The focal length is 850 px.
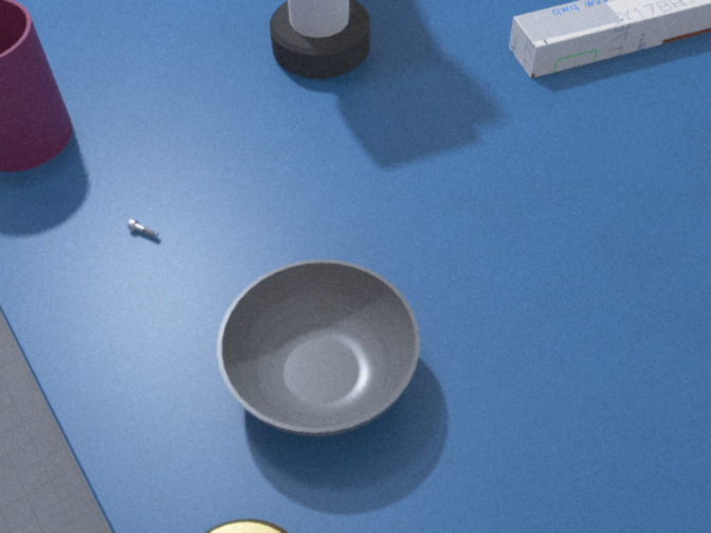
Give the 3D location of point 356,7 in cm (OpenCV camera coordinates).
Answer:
(0.0, -24.4, 79.8)

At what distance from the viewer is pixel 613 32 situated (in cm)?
77.3

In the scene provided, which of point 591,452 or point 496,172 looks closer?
point 591,452

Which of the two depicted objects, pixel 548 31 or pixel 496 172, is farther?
pixel 548 31

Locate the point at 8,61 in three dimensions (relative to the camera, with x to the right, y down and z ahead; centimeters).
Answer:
(-26.8, -15.9, 65.0)

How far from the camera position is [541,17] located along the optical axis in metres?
0.780

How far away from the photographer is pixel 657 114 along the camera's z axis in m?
0.752

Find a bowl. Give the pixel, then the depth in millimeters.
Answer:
(318,347), 610 millimeters

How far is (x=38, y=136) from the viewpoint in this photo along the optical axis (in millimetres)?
712

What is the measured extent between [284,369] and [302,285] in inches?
2.46

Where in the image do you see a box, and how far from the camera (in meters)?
(605, 30), 0.768 meters

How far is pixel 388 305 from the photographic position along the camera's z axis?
23.53 inches

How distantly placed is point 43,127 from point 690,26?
23.44 inches

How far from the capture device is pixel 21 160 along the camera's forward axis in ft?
2.360

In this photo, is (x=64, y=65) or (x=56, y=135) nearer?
(x=56, y=135)

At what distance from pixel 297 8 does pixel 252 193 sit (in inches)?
7.05

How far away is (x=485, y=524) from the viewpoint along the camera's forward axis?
1.751 feet

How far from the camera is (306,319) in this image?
0.619 m

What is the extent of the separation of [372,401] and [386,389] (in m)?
0.012
